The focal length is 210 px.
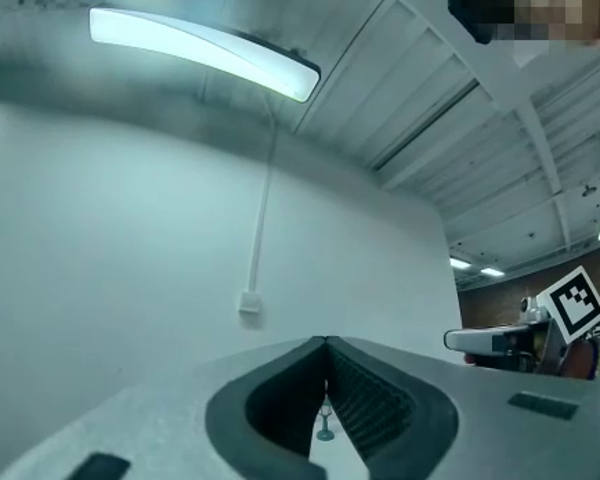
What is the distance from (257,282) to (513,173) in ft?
8.92

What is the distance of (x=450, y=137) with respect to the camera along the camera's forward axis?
119.4 cm

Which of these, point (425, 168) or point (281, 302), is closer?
point (281, 302)

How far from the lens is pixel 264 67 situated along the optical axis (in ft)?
2.53

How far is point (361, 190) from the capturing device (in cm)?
164.2

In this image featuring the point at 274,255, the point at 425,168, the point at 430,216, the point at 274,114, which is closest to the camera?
the point at 274,255

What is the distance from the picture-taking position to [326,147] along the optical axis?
1667mm

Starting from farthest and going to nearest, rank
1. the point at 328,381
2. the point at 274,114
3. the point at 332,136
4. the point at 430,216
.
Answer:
the point at 430,216 > the point at 332,136 > the point at 274,114 > the point at 328,381

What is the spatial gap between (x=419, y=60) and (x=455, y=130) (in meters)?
0.57

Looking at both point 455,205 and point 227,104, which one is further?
point 455,205

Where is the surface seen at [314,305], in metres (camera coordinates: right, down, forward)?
(0.075, 0.356, 1.108)

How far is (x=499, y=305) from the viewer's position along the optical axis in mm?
3954

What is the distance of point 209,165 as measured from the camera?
1.15 metres

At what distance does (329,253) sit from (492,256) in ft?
15.47

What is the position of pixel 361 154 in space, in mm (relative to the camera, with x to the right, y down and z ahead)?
(539, -768, 1711)

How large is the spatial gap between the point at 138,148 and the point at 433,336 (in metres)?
2.42

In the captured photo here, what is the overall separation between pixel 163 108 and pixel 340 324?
5.852 ft

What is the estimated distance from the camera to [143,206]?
91.5cm

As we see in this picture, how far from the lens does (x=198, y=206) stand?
3.417ft

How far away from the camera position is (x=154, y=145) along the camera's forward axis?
1039mm

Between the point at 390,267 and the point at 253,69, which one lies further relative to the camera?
the point at 390,267

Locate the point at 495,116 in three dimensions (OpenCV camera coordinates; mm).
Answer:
(1523, -981, 1068)

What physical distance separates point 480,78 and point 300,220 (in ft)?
4.50
